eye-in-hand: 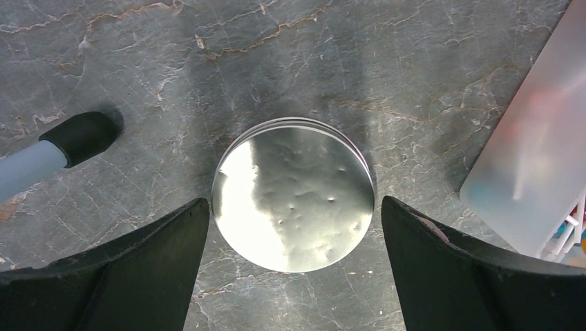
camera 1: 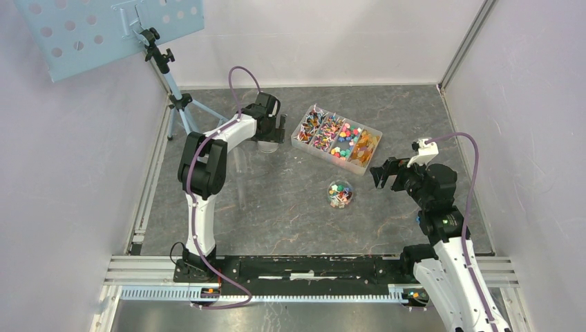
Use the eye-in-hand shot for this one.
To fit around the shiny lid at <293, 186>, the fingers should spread 8 centimetres.
